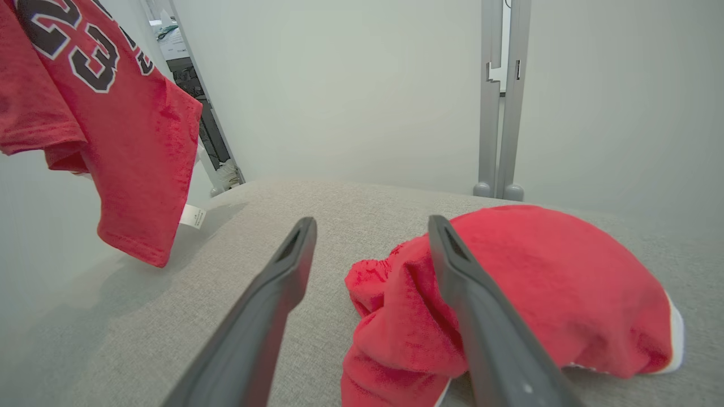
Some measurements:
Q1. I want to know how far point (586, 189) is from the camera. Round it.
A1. 56 cm

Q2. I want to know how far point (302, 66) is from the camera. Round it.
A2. 78 cm

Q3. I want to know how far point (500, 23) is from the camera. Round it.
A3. 51 cm

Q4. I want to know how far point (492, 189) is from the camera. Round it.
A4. 67 cm

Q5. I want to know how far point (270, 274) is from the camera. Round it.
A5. 8 cm

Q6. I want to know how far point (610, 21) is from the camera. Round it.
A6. 43 cm

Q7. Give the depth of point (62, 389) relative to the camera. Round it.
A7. 23 cm

